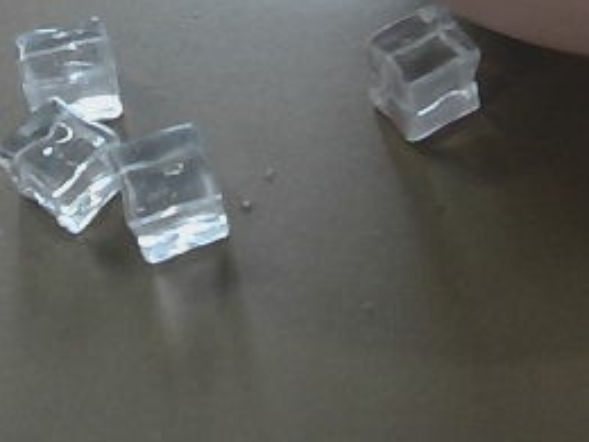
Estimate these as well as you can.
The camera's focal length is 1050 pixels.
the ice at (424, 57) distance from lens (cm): 25
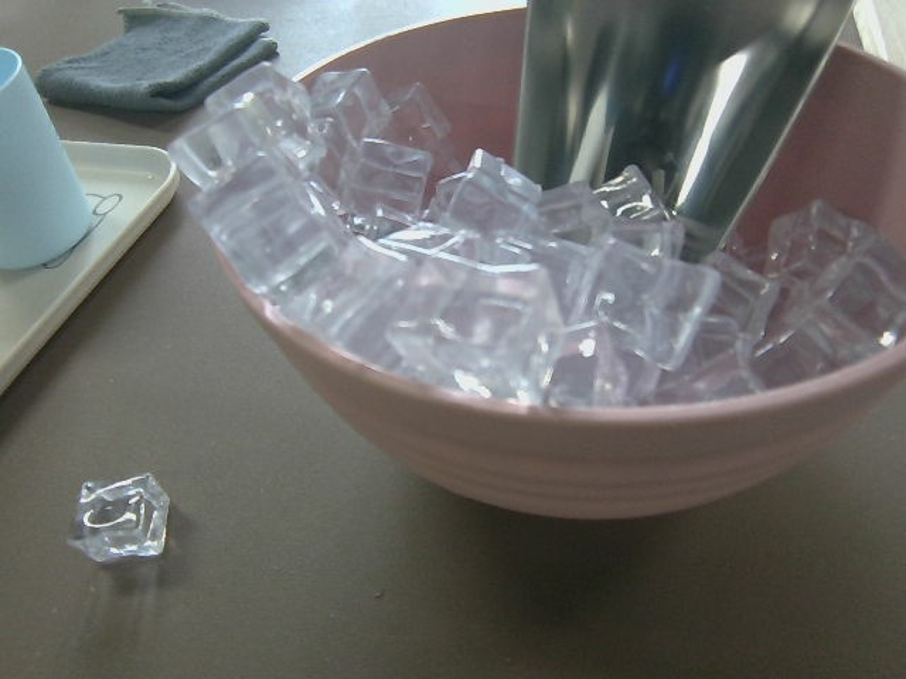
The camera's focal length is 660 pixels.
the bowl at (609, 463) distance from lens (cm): 12
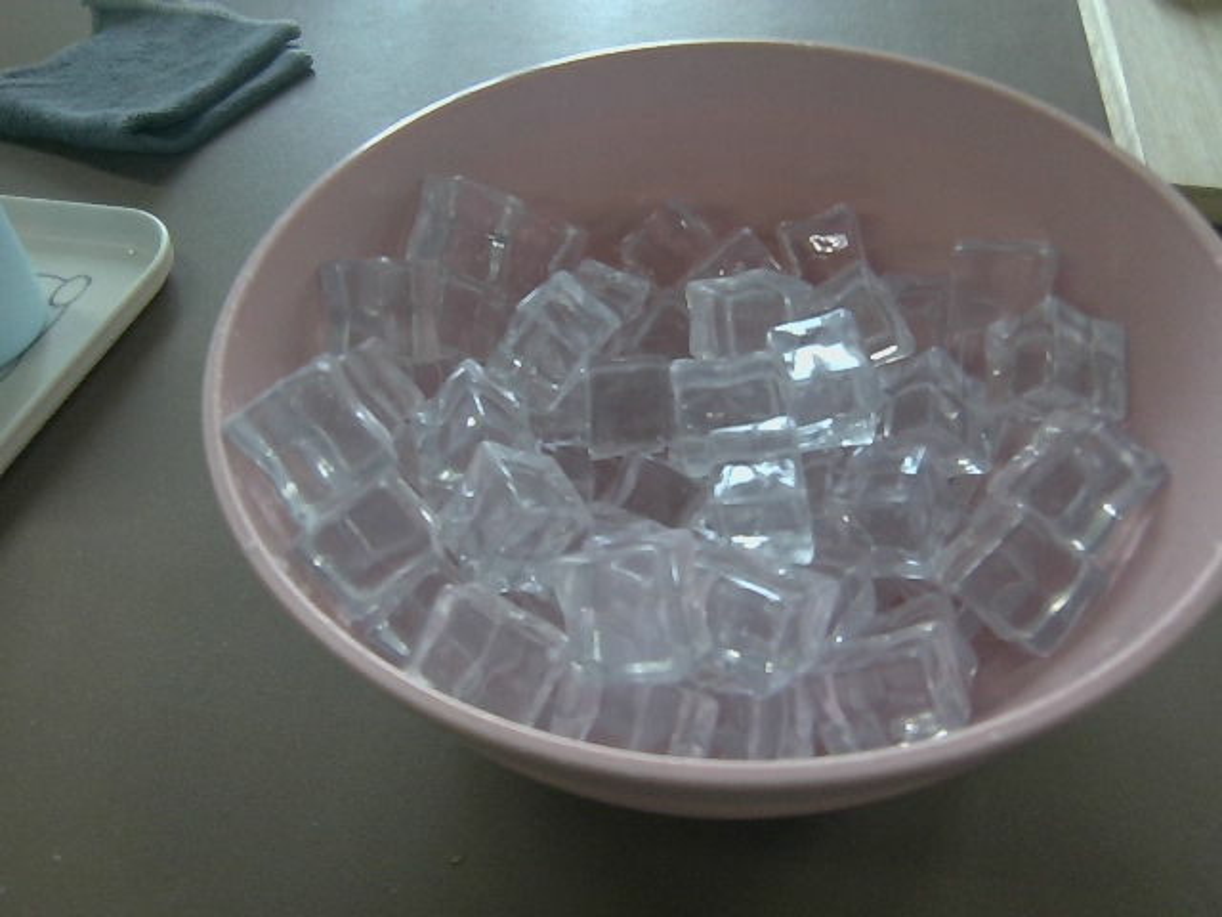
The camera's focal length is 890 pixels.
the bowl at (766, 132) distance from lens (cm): 25
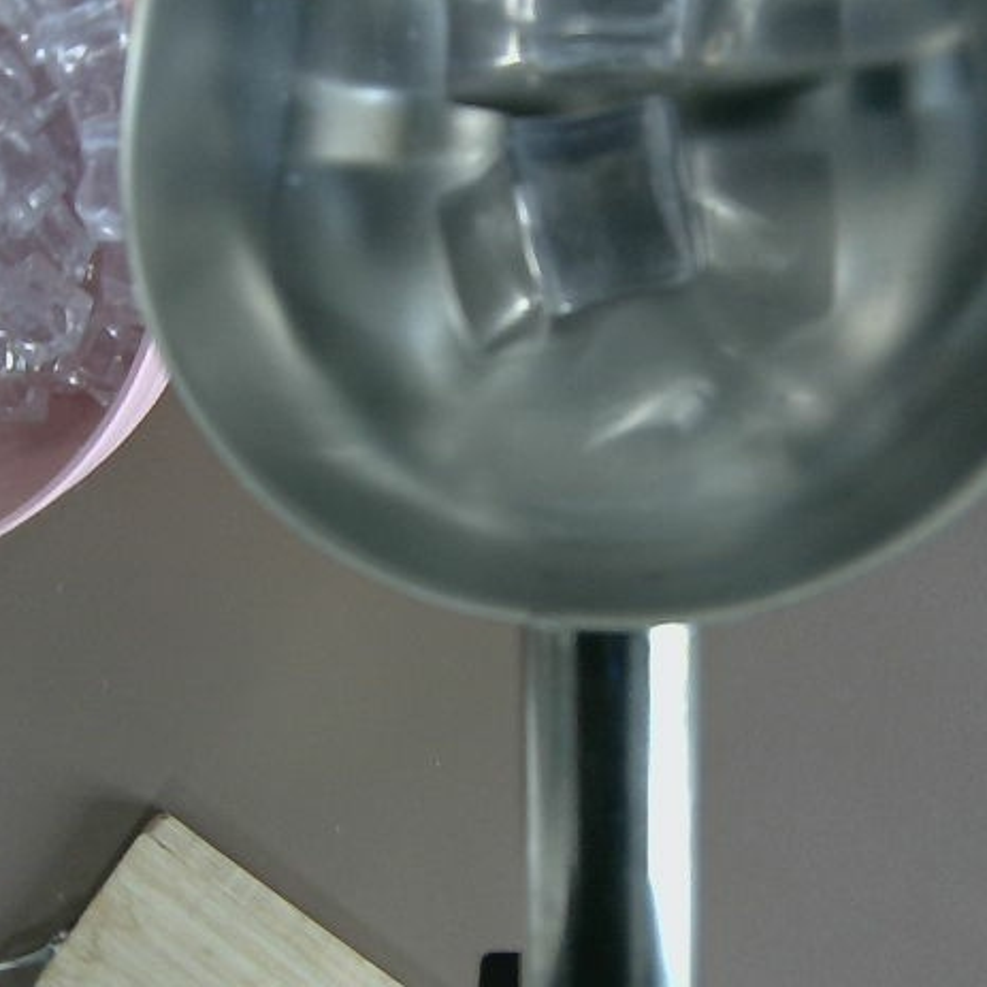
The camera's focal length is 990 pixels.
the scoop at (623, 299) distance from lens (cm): 11
